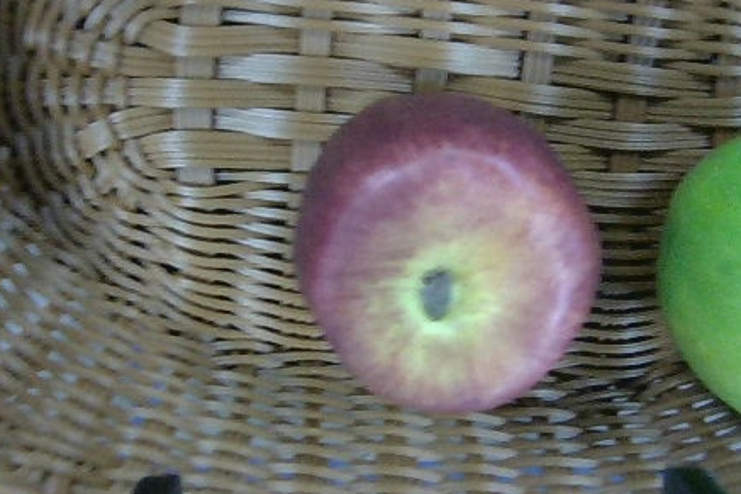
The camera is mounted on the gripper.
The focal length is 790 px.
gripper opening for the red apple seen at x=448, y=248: 7 centimetres.
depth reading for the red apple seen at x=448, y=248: 17 centimetres.
